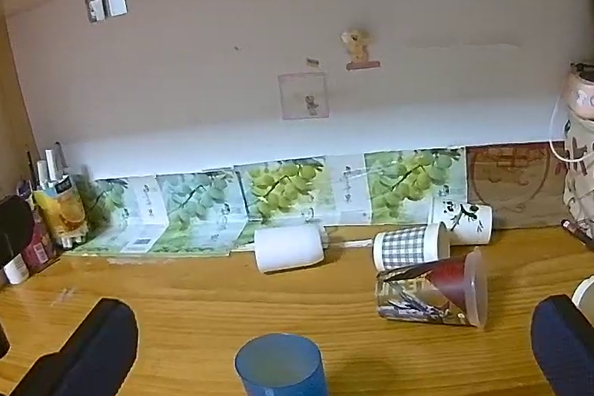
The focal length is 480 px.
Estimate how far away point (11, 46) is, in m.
0.727
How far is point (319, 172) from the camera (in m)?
0.750
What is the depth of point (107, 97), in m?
0.749
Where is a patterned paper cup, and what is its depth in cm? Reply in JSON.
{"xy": [420, 243], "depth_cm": 55.9}
